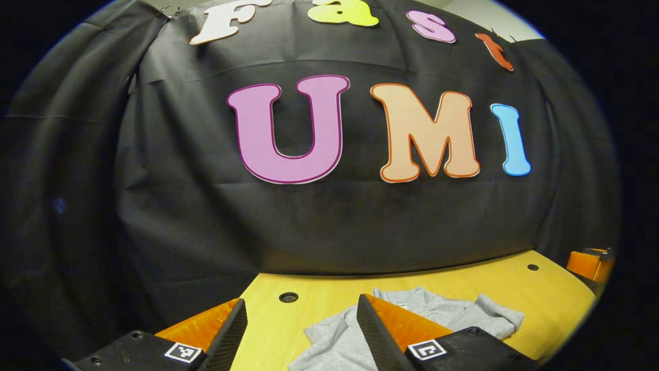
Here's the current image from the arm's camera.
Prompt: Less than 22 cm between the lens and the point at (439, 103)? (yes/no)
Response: No

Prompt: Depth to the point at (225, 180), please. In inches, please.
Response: 18.9 in

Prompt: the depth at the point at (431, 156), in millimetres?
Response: 500 mm

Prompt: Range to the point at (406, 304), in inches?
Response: 16.8 in

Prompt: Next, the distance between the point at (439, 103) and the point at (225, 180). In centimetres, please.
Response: 60.6 cm

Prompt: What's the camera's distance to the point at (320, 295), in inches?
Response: 20.2 in

